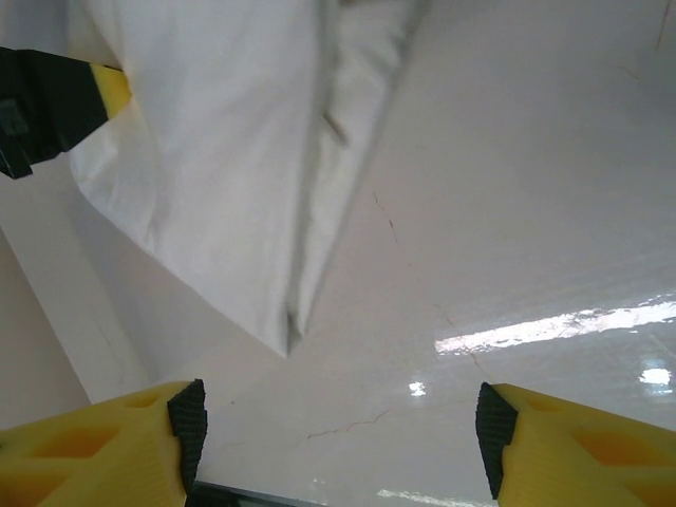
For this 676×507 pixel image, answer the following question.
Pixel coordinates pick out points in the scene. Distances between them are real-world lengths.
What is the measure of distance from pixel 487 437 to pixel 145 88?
311mm

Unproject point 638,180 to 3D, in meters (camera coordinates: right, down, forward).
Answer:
(0.107, -0.026, 0.146)

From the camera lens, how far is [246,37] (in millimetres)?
229

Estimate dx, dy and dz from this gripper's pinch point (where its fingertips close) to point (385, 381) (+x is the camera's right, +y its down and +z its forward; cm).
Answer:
(2.9, 4.5, 15.9)

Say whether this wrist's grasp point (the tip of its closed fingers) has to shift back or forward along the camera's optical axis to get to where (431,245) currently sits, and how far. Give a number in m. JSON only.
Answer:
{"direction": "forward", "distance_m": 0.110}

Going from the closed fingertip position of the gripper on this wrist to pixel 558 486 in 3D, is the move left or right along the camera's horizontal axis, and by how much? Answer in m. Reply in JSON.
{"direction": "right", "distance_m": 0.032}

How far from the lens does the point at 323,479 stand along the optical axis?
0.331 m

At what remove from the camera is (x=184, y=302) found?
14.55 inches

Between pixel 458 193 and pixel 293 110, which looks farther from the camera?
pixel 293 110

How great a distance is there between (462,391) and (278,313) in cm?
13.4

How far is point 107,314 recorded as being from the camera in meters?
0.495

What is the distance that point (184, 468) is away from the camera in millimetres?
83

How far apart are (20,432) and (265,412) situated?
11.83 inches

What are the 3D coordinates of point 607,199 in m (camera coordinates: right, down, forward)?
(0.101, -0.020, 0.153)

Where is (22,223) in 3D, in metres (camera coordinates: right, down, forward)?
(-0.445, -0.043, 0.584)

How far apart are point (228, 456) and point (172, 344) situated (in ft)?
0.426

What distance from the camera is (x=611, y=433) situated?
0.070 meters

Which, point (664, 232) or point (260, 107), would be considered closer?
point (664, 232)

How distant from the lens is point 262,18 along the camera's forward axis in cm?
21.8

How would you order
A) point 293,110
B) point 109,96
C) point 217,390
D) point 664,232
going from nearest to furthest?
point 664,232
point 293,110
point 109,96
point 217,390

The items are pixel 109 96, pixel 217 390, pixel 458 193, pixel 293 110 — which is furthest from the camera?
pixel 217 390

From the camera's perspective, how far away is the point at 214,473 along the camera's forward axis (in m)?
0.460

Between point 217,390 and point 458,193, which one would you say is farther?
point 217,390

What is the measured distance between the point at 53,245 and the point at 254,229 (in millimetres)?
406

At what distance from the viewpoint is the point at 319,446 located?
318mm

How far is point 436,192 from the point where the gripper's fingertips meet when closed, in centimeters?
12.5

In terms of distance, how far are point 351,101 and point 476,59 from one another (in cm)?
6.3
